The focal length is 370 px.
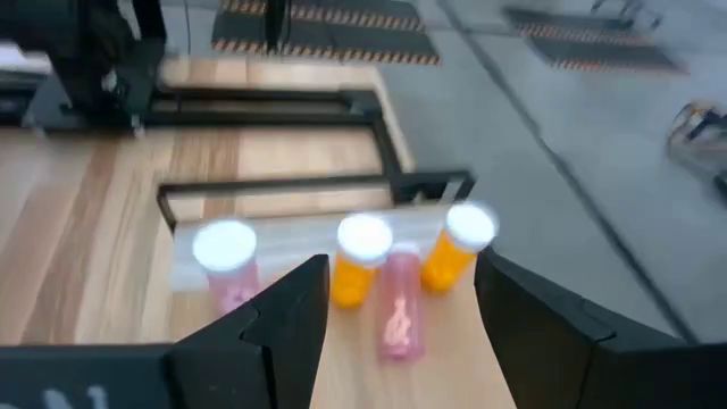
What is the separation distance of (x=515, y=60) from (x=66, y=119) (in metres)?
2.900

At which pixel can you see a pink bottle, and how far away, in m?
[400, 298], 0.217 m

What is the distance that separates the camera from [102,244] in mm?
363

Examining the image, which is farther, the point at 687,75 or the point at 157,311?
the point at 687,75

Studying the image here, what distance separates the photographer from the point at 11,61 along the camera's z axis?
0.497 meters

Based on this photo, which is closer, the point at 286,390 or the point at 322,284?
the point at 286,390

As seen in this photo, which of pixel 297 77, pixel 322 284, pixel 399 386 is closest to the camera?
pixel 322 284

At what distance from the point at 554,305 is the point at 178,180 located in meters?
0.447

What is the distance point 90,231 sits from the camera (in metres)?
0.370

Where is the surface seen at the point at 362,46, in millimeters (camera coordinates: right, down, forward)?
(-35, -1058, 2431)

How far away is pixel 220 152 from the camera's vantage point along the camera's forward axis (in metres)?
0.471

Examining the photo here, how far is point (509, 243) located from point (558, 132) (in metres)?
1.039

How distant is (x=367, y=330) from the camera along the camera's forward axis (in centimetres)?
20.2

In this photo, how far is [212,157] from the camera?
0.464 metres

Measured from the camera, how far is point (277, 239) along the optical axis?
0.751ft

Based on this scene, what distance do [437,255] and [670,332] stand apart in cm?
172.7

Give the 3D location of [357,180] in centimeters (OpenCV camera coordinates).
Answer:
(-1.4, -3.3, 47.8)

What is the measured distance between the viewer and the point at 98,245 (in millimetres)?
361
